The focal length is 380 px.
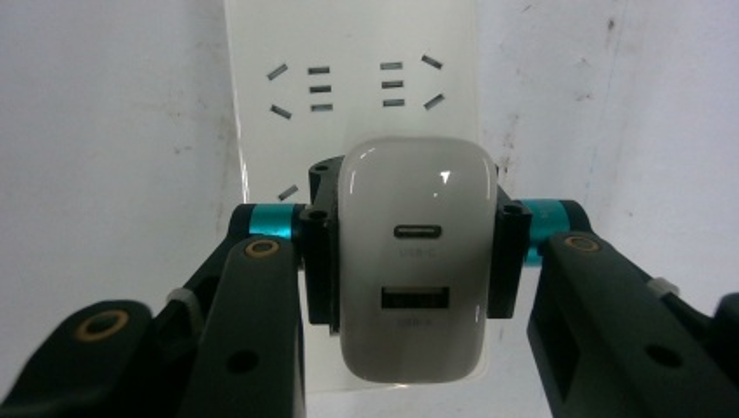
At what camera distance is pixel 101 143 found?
160 millimetres

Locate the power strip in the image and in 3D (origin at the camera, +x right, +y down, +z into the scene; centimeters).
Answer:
(349, 53), at (-0.7, -5.4, 13.2)

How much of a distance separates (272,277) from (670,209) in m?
0.185

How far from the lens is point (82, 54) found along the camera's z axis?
0.157m

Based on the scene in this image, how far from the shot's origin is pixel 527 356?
0.572ft

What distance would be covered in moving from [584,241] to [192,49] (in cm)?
16.1

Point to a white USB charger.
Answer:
(415,262)

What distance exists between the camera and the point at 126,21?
6.15 inches

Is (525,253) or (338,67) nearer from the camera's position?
(525,253)

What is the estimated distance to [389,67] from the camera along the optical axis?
13.2cm

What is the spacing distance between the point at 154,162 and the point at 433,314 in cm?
13.7

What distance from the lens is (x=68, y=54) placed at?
157mm

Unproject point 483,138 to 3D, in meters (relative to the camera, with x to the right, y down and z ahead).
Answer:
(0.050, -0.031, 0.165)

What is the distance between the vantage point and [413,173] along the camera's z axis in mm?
83

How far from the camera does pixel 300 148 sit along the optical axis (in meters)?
0.134

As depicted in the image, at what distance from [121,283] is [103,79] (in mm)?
88

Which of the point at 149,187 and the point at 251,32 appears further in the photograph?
the point at 149,187

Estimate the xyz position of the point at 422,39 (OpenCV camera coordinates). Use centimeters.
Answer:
(1.9, -5.9, 13.2)

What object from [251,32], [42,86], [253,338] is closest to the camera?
[253,338]
